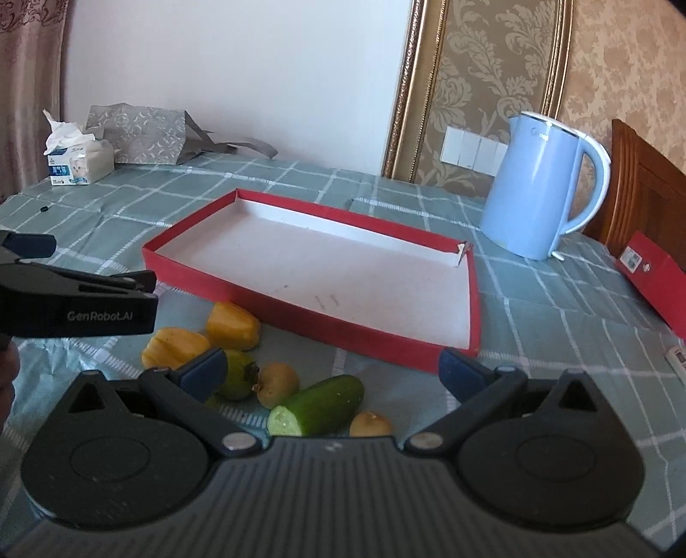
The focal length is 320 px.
Query: Find the distance between the red tray seen at (474, 301) and the camera. Answer in millimeters. Answer in a sentence.
Result: I'd say 281 mm.
Query: how far away is pixel (412, 137) from the camera in this shot
Answer in millimeters. Tell me briefly.
Result: About 683 mm from the camera.
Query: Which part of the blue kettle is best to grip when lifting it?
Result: Handle
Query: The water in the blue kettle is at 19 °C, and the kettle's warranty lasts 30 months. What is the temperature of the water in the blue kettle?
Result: 19 °C
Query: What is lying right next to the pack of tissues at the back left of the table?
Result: A grey patterned bag
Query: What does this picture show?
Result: A black gripper is held over a table with a checked cloth, where vegetables and round brown items lie in front of a shallow red-rimmed tray, with a blue kettle and a tissue pack behind.
Query: How far from the camera would you say the cucumber seen at (320, 406) is? Answer in millimeters. Tell me briefly.
Result: Approximately 172 mm.
Query: Identify whichever of the kettle seen at (540, 189) and pixel (291, 80) lies farther from the camera. Answer in a sentence.
Result: That would be pixel (291, 80).
